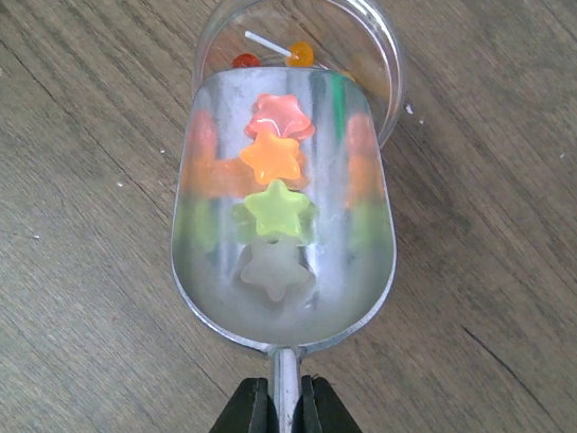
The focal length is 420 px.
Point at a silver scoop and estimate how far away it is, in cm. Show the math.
Position in the image: (346, 248)
Endpoints: (178, 286), (390, 286)
Size in pixels = 390 − 178 = 212 px
Actual size ≈ 5.1 cm
Distance = focal length × actual size / size in pixels = 420 × 5.1 / 212 = 10.1 cm
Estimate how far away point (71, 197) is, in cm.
20.9
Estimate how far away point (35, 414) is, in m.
0.204
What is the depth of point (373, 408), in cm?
21.5
